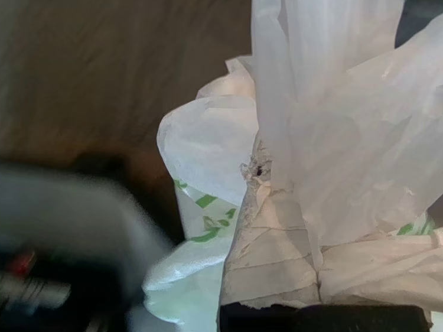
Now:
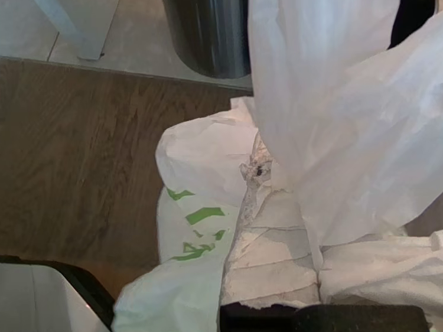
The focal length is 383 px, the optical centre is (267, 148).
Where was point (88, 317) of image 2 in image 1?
[148, 228]
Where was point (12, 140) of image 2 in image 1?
[64, 24]
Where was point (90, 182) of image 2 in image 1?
[142, 74]
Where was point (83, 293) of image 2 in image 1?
[142, 208]
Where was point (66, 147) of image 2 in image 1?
[116, 35]
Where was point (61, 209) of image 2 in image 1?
[118, 98]
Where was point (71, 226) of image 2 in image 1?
[128, 115]
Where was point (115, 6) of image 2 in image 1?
out of view
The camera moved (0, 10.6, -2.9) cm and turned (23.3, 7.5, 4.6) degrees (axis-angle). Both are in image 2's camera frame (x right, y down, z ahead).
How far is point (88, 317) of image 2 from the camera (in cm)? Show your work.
Same point in image 1: (148, 228)
Lens distortion: small
Without the rotation = (148, 228) rotated by (-23.3, -7.5, -4.6) degrees = (74, 444)
Disparity in y = 444 − 317 = 127 px
Pixels from centre = 444 − 148 = 296 px
Depth = (focal length × move down − pixels from centre × move ahead) ÷ disparity = (383 × 10.6 − 296 × (-2.9)) ÷ 127 = (4059.8 − (-858.4)) ÷ 127 = 4918.2 ÷ 127 = 38.7 cm
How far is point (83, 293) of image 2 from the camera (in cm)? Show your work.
Same point in image 1: (142, 208)
Lens distortion: small
Without the rotation = (142, 208) rotated by (-23.3, -7.5, -4.6) degrees = (68, 415)
Disparity in y = 415 − 293 = 122 px
Pixels from centre = 415 − 148 = 267 px
Depth = (focal length × move down − pixels from centre × move ahead) ÷ disparity = (383 × 10.6 − 267 × (-2.9)) ÷ 122 = (4059.8 − (-774.3)) ÷ 122 = 4834.1 ÷ 122 = 39.6 cm
